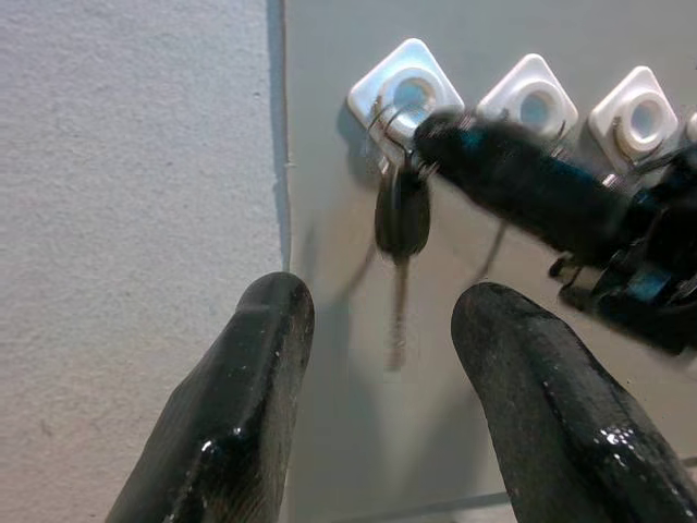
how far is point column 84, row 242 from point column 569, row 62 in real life Around 225 mm
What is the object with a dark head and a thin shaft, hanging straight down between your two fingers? A key
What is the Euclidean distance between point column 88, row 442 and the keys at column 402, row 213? Around 161 mm
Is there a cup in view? No
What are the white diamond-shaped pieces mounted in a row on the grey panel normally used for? They are hooks used for hanging small items on a wall or panel.
